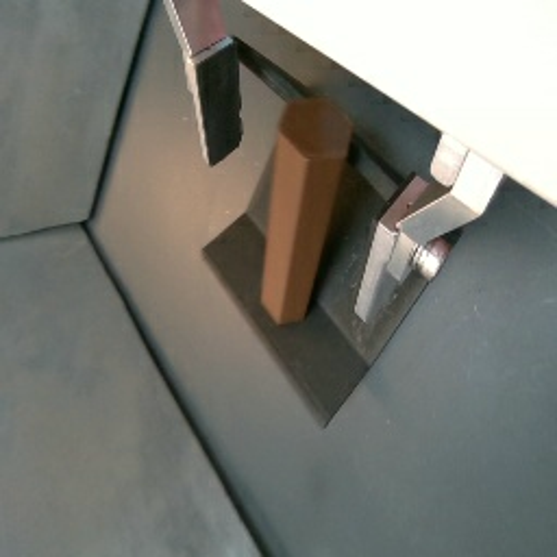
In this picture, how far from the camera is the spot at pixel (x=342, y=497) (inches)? 9.1
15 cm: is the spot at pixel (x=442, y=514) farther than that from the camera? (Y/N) Y
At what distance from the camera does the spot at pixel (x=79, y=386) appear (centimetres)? 31.3
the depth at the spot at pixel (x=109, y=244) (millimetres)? 360
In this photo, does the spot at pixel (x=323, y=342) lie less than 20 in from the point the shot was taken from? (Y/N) Y
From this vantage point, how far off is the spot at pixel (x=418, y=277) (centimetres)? 18.7
